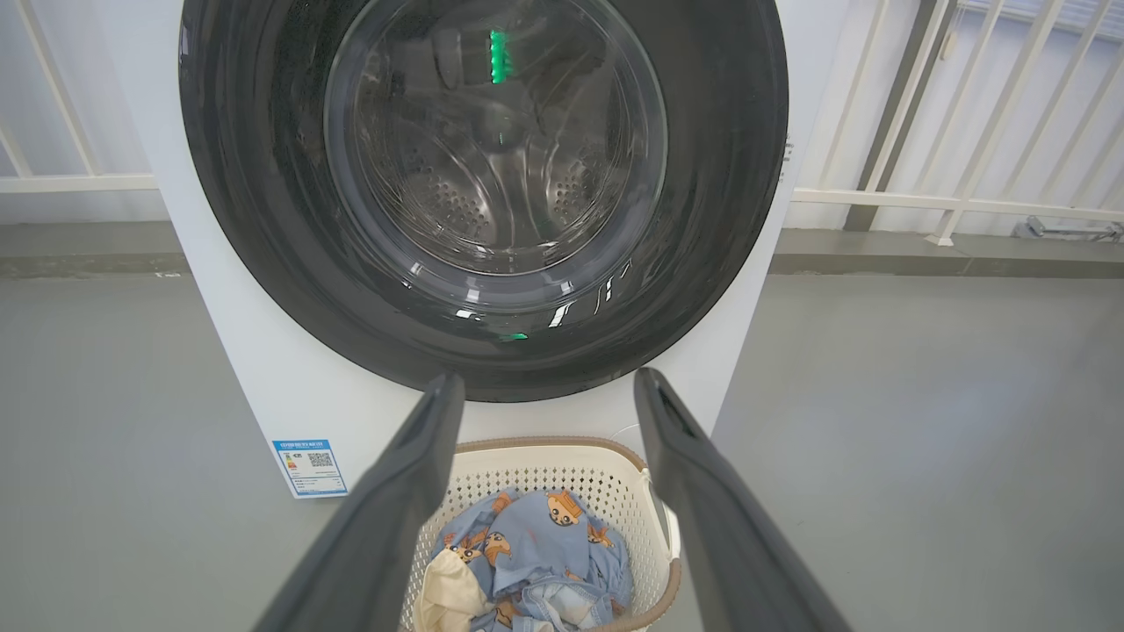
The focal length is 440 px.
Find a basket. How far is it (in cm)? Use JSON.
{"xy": [562, 465], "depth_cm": 55.2}
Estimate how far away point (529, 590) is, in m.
0.428
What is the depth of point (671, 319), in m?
0.436
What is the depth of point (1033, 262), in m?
1.436
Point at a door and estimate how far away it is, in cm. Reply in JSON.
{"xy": [491, 183], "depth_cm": 43.9}
